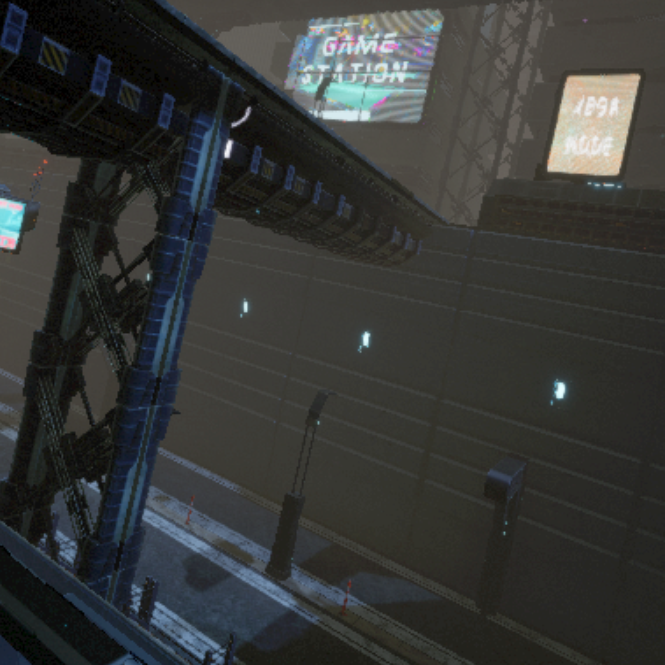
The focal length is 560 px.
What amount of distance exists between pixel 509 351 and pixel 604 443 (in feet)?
12.0

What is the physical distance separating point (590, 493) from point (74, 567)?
1471 cm

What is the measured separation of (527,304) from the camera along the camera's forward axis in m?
19.5

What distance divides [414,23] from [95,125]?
30036 millimetres

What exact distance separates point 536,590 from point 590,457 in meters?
4.53

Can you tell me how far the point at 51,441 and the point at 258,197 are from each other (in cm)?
664

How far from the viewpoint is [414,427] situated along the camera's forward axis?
20935 millimetres

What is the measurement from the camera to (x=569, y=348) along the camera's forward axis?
62.2ft

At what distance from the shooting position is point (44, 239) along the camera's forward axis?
30.4 metres

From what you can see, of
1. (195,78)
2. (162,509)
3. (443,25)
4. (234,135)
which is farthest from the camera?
(443,25)

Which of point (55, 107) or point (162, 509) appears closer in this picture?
point (55, 107)

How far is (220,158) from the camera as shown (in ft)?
32.1

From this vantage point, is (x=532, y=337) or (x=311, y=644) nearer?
(x=311, y=644)

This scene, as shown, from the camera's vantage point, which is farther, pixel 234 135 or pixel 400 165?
pixel 400 165

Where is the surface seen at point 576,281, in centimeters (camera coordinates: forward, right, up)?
(1888, 752, 174)

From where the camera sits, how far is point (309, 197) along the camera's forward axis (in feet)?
42.4

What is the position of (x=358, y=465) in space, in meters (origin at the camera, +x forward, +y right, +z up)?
(21.77, 0.80, -4.78)

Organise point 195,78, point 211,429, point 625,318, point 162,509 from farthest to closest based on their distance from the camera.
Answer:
point 211,429 → point 162,509 → point 625,318 → point 195,78

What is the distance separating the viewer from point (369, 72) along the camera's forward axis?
109 feet

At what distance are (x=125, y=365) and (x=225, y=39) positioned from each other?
4315 cm

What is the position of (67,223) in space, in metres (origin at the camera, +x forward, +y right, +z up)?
(10.19, -5.19, 2.12)

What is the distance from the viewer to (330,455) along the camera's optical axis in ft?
73.0

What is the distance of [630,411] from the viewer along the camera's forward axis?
727 inches
